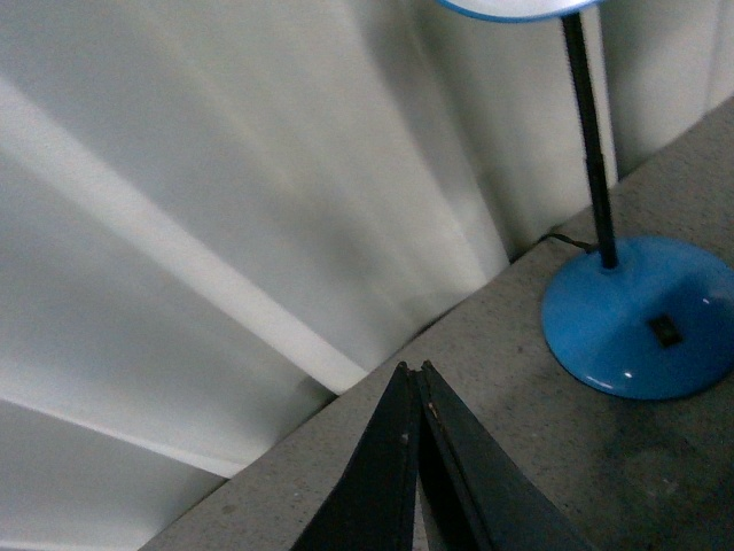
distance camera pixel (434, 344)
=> Approximately 43.1cm.
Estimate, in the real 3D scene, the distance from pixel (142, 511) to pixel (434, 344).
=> Approximately 32.8cm.
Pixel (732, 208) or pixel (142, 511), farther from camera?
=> Pixel (142, 511).
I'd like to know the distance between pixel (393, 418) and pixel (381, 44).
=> Approximately 24.9cm.
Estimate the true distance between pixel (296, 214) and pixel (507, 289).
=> Approximately 21.4cm.
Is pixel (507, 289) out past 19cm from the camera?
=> Yes.
